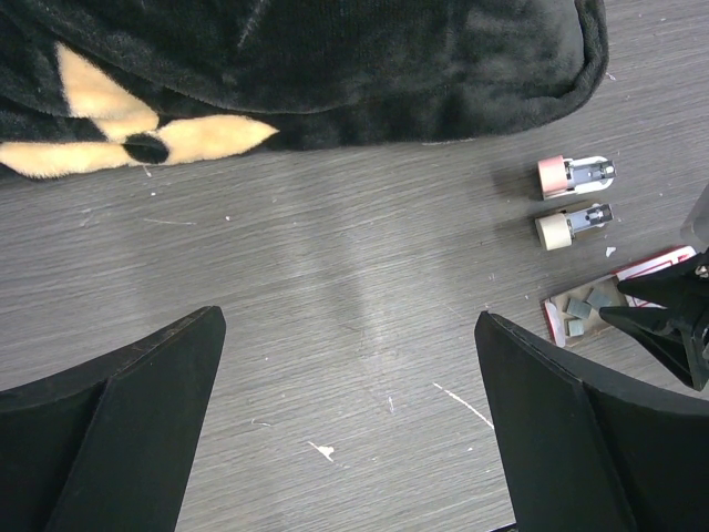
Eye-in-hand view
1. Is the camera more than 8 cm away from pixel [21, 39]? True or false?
True
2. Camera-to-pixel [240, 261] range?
That's 32.1 cm.
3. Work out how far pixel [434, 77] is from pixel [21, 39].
Approximately 21.5 cm.
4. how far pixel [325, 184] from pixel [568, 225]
About 18.0 cm.
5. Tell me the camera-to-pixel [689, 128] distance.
That's 36.8 cm.
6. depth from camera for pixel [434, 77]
27.1 cm or so.
